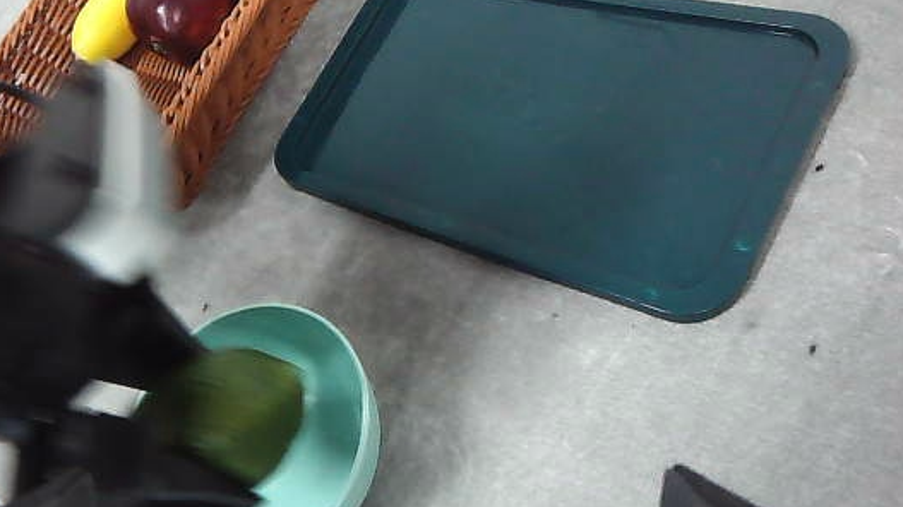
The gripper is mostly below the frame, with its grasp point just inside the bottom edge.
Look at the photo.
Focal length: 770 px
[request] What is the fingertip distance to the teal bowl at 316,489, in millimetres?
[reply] 236 mm
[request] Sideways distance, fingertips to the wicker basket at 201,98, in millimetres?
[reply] 97 mm to the left
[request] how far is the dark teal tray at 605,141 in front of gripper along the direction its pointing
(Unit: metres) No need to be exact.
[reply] 0.28 m
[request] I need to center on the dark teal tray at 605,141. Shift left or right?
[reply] Right
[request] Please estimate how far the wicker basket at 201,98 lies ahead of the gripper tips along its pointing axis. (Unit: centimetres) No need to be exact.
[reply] 33 cm
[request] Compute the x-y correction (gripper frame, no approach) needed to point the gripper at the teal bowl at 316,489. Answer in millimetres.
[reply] 28 mm to the left, then 133 mm down
